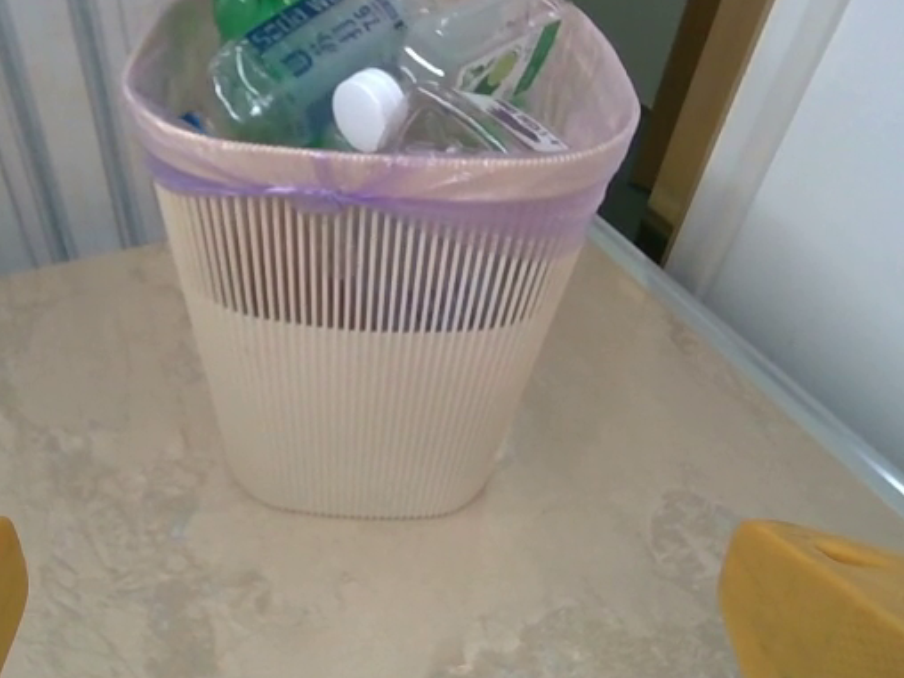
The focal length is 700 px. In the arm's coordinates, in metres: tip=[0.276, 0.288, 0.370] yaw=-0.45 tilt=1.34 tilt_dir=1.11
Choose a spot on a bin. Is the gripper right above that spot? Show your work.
Bin: at (372, 296)
Spot straight below the gripper: below the picture
Error right in the picture ≈ 0.009 m
Error up in the picture ≈ 0.212 m
Picture right, in the arm's axes = (cos(yaw), sin(yaw)) = (cos(-0.45), sin(-0.45)) = (0.900, -0.435)
Picture up, in the arm's axes = (-sin(yaw), cos(yaw)) = (0.435, 0.900)
Move = error right · picture right + error up · picture up = 0.009 · (0.900, -0.435) + 0.212 · (0.435, 0.900) = (0.100, 0.187) m
Goal = tip + move = (0.276, 0.288) + (0.100, 0.187) = (0.376, 0.475) m
Distance to move = √(0.100² + 0.187²) = 0.212 m
Lined up (within 0.02 m)? 0.212 ≥ 0.02, so no
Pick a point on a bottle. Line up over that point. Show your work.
Bottle: at (276, 77)
Spot straight below the gripper: below the picture
Error right in the picture ≈ -0.046 m
Error up in the picture ≈ 0.293 m
Picture right, in the arm's axes = (cos(yaw), sin(yaw)) = (cos(-0.45), sin(-0.45)) = (0.900, -0.435)
Picture up, in the arm's axes = (-sin(yaw), cos(yaw)) = (0.435, 0.900)
Move = error right · picture right + error up · picture up = -0.046 · (0.900, -0.435) + 0.293 · (0.435, 0.900) = (0.086, 0.284) m
Goal = tip + move = (0.276, 0.288) + (0.086, 0.284) = (0.362, 0.572) m
Distance to move = √(0.086² + 0.284²) = 0.297 m
Lined up to begin with (within 0.02 m)? 0.297 ≥ 0.02, so no
